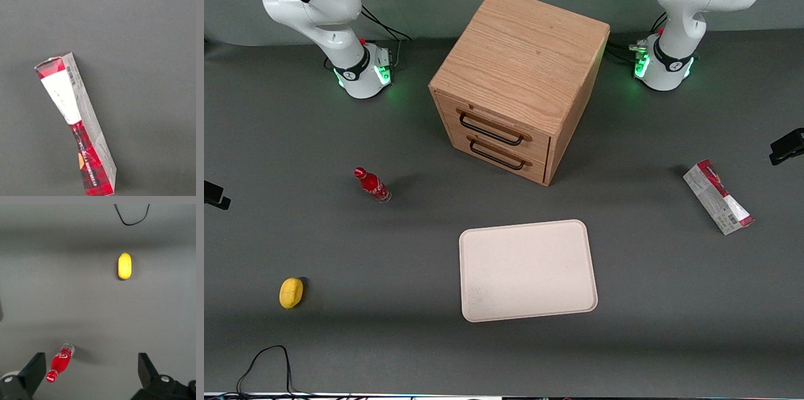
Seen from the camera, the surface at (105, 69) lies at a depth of 23.2 inches.
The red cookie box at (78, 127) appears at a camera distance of 19.9 inches.
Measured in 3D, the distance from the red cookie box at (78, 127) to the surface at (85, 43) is 6.0 inches.
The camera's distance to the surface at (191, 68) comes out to 22.6 inches.
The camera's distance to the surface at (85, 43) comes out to 23.1 inches.
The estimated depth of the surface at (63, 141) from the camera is 24.5 inches.
